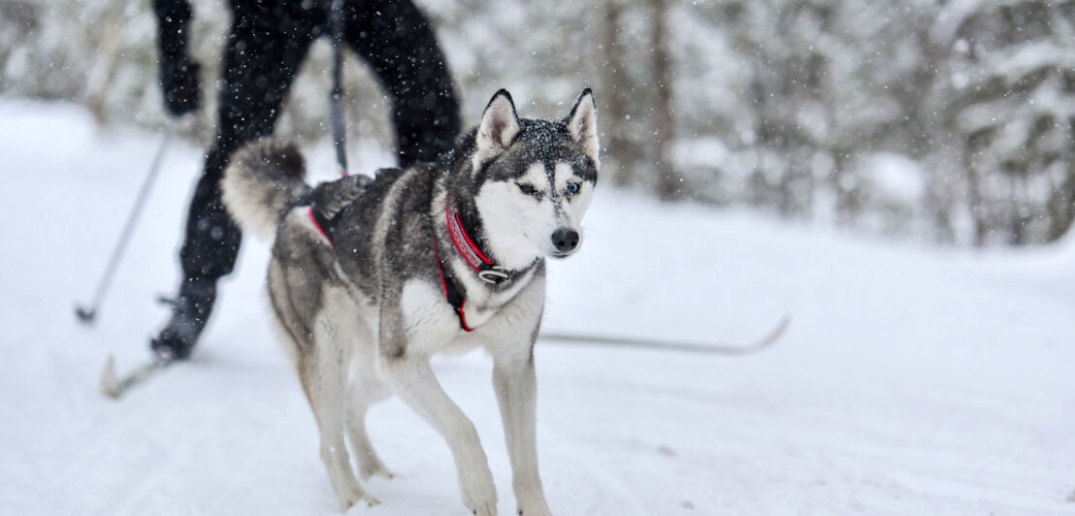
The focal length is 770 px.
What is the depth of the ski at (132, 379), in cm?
399.8
